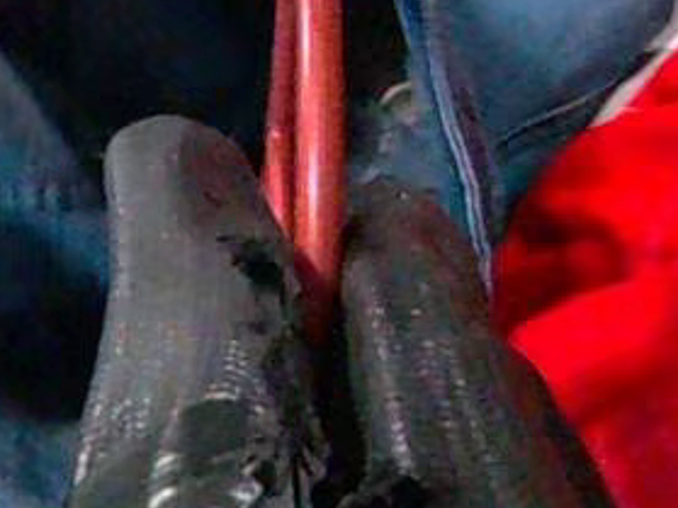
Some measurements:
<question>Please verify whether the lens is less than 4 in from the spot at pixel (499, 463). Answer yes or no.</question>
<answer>yes</answer>
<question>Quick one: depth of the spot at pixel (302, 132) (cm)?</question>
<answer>around 9 cm</answer>
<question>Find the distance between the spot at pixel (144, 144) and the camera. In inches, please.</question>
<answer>around 3 in</answer>
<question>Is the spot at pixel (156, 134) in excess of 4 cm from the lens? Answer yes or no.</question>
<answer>yes</answer>
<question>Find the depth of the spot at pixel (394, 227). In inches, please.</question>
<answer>around 3 in</answer>
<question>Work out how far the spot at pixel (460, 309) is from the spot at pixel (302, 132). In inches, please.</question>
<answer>around 1 in</answer>
